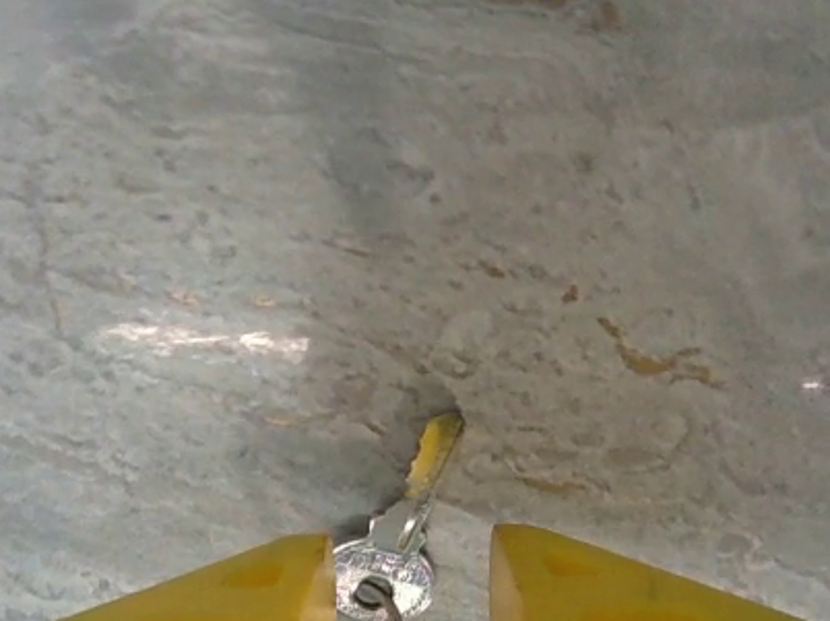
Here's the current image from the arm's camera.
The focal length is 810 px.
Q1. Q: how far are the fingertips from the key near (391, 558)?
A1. 17mm

